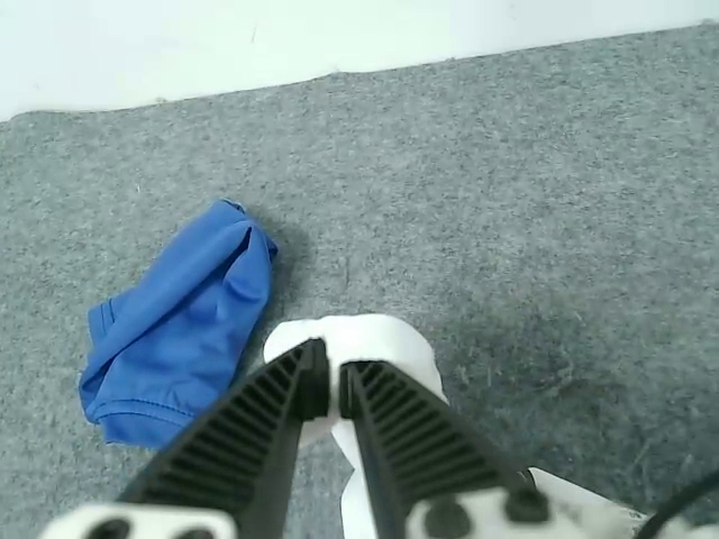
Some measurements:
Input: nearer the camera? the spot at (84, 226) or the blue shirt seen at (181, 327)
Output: the blue shirt seen at (181, 327)
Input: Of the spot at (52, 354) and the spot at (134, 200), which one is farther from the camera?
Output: the spot at (134, 200)
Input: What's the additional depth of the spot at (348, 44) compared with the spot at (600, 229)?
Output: ~0.107m
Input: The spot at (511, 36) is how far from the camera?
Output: ~0.450m
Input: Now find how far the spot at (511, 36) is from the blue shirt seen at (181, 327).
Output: ~0.369m
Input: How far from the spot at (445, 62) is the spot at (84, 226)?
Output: ~0.353m
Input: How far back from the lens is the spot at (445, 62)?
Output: ~0.467m
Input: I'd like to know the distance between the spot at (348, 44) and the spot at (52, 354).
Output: ~0.356m
